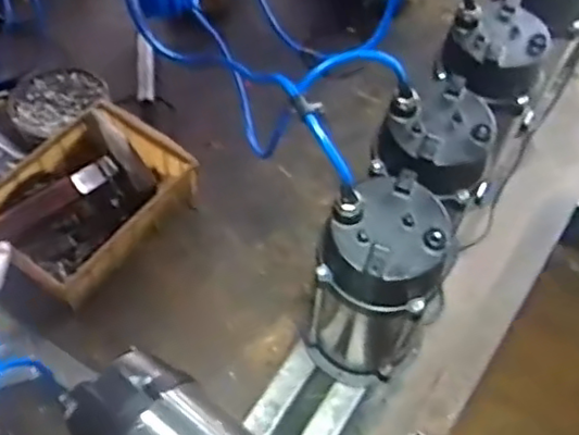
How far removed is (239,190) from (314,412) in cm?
34.0

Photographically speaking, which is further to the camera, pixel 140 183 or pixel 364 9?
pixel 364 9

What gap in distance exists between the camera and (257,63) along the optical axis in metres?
1.146

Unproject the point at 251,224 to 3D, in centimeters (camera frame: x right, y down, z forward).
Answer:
(-5.3, 1.0, 96.2)

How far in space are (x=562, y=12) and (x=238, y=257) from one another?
0.502 m

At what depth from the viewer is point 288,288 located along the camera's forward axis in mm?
859

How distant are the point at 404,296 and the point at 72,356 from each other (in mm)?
417

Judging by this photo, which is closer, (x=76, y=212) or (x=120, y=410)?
(x=120, y=410)

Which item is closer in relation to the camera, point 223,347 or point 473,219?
point 223,347

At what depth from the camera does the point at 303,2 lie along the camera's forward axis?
3.903 ft

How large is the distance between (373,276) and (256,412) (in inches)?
10.48

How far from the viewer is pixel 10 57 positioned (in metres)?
0.977

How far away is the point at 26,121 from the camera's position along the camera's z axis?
3.130 ft

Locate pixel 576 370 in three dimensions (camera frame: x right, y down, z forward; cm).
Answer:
(40.6, 21.6, 96.8)

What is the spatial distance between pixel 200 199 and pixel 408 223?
14.86 inches

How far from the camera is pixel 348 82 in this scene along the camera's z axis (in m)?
1.024

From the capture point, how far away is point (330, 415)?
2.540 ft

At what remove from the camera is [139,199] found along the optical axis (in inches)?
35.75

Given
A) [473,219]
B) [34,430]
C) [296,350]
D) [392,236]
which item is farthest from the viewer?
[473,219]

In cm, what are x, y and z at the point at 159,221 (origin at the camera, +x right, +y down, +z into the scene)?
(-16.8, 0.5, 88.3)

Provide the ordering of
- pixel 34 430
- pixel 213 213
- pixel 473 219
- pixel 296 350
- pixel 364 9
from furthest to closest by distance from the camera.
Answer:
1. pixel 473 219
2. pixel 364 9
3. pixel 213 213
4. pixel 296 350
5. pixel 34 430

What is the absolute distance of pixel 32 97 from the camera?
98.1 centimetres

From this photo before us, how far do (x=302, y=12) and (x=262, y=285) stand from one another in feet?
1.845
